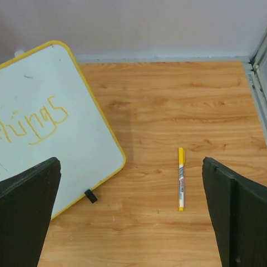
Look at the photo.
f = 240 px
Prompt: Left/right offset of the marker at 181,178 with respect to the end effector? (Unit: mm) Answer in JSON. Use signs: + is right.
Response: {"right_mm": 92}

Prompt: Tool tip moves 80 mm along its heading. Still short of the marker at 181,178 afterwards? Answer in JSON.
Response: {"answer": true}

